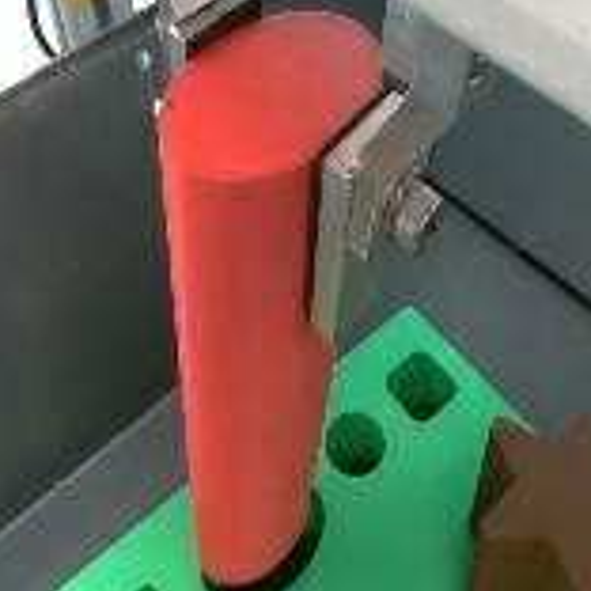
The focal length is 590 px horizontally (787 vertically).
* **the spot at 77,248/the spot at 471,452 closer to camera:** The spot at 471,452.
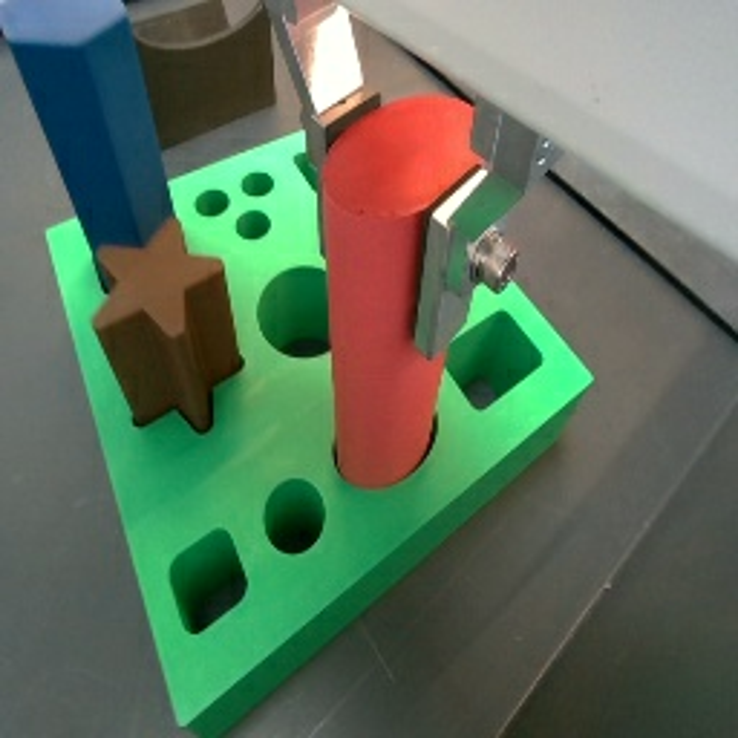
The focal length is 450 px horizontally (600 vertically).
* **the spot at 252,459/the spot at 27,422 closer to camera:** The spot at 252,459.
